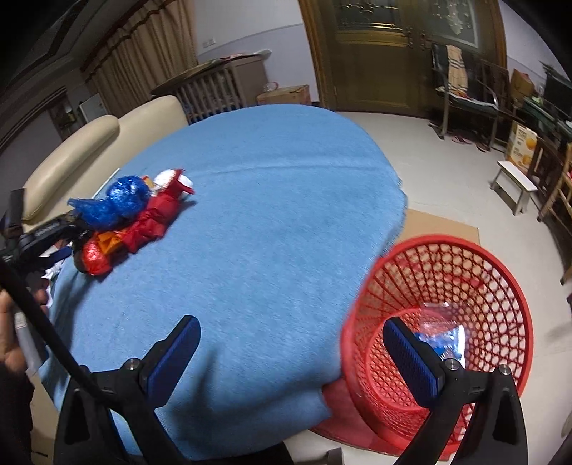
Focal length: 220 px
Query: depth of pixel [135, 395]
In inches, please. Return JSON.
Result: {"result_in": 1.8}
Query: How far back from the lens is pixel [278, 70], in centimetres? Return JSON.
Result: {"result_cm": 186.5}
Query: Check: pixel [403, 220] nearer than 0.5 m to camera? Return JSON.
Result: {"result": true}
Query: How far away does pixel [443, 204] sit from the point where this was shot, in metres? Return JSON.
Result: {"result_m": 1.007}
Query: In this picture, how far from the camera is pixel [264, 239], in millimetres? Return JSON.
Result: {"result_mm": 209}
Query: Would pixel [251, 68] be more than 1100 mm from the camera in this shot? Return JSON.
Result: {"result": true}
